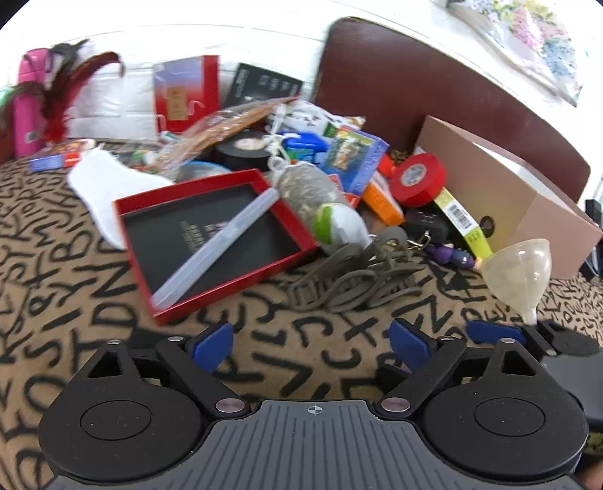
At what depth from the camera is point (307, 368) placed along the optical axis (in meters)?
0.163

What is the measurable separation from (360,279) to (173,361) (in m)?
0.140

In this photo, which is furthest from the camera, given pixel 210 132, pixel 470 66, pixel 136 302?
pixel 470 66

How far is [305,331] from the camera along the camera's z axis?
0.604ft

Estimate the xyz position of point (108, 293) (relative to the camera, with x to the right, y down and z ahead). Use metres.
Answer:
(-0.142, 0.026, 0.157)

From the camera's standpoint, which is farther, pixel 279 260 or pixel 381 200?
pixel 381 200

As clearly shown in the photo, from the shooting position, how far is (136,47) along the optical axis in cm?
29.0

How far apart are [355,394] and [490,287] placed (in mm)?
200

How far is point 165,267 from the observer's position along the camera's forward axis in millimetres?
170

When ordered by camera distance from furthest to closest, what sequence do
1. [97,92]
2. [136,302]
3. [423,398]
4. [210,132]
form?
[97,92] → [210,132] → [136,302] → [423,398]

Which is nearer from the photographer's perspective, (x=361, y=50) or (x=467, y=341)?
(x=467, y=341)

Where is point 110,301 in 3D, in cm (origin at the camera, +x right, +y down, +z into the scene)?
(-13.6, 3.1, 15.3)

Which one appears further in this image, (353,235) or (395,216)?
(395,216)

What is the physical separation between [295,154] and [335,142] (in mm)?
53

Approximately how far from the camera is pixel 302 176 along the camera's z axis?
0.242 metres

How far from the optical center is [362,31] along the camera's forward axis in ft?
1.079

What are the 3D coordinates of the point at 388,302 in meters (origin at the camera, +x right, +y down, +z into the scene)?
(0.063, 0.038, 0.225)

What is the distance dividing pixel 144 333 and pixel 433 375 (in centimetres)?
15.8

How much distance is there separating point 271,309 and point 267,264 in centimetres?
3.6

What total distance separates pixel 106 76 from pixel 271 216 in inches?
16.43

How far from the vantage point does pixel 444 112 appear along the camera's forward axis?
1.385ft

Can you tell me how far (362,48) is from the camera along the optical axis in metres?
0.348

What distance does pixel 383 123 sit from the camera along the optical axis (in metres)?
0.434
